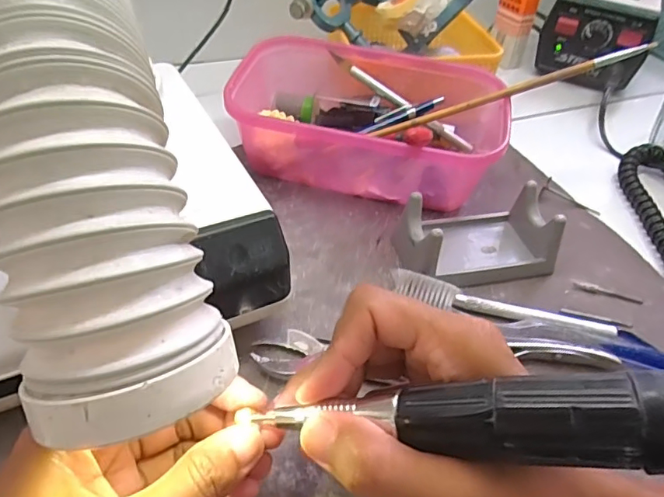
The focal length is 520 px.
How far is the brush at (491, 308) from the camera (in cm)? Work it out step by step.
Opposite edges: (392, 276), (616, 337)
Real span across the view ≈ 13.7 cm
Span in the image = √((616 - 392)² + (337 - 276)²) = 232 px
Depth = focal length × real span / span in the image = 520 × 13.7 / 232 = 30.7 cm
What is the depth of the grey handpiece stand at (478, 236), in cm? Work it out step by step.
Opposite edges: (392, 244), (565, 225)
Real span across the view ≈ 11.3 cm
Span in the image = √((565 - 392)² + (244 - 225)²) = 174 px
Depth = focal length × real span / span in the image = 520 × 11.3 / 174 = 33.8 cm
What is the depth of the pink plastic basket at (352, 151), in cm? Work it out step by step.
Opposite edges: (223, 91), (508, 148)
Real span across the view ≈ 22.4 cm
Span in the image = √((508 - 223)² + (148 - 91)²) = 291 px
Depth = focal length × real span / span in the image = 520 × 22.4 / 291 = 40.0 cm
